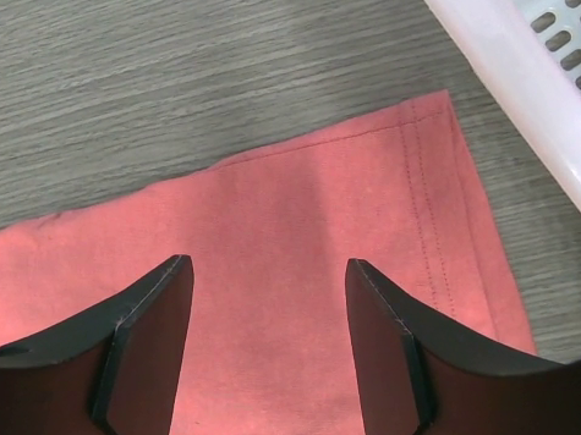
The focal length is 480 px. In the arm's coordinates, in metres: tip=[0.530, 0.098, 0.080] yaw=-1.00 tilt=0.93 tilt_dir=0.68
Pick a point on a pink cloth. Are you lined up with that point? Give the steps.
Pink cloth: at (379, 187)
Where the gripper would land if lowered vertically: (286, 263)
Gap right in the picture ≈ 0.040 m
Gap up in the picture ≈ 0.033 m
Picture right, in the arm's axes = (cos(yaw), sin(yaw)) = (cos(-1.00), sin(-1.00)) = (0.540, -0.841)
Picture up, in the arm's axes = (-sin(yaw), cos(yaw)) = (0.841, 0.540)
Move = gap right × picture right + gap up × picture up = 0.040 × (0.540, -0.841) + 0.033 × (0.841, 0.540) = (0.049, -0.016) m
New position = tip + move = (0.530, 0.098) + (0.049, -0.016) = (0.579, 0.082) m
Length of the move = √(0.049² + (-0.016)²) = 0.052 m
Lined up (within 0.02 m)? 0.052 ≥ 0.02, so no
